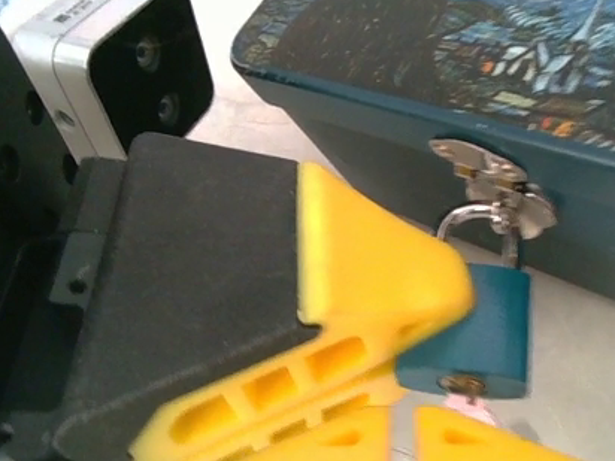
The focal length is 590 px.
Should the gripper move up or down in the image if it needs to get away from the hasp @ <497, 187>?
down
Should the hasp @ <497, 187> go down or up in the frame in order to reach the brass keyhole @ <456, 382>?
down
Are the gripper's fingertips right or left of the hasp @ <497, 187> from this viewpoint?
left
